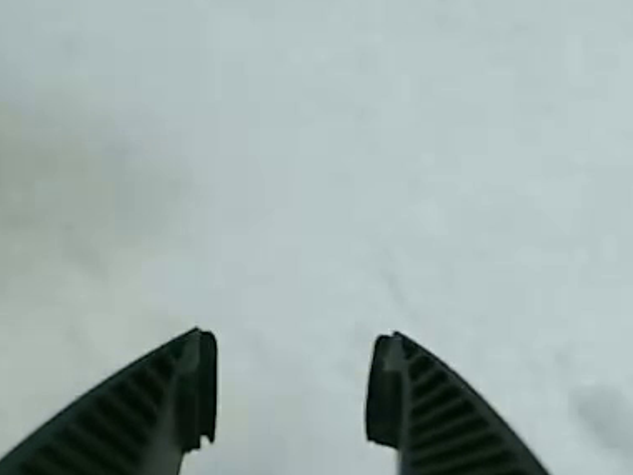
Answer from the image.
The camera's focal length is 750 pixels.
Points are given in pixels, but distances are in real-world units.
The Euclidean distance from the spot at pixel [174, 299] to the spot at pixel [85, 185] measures 0.038 m.
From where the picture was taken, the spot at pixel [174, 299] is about 0.199 m away.
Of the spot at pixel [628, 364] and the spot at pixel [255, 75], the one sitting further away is the spot at pixel [628, 364].
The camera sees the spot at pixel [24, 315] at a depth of 0.198 m.
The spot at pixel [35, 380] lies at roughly 0.205 m from the camera.
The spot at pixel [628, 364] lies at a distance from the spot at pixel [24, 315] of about 0.166 m.
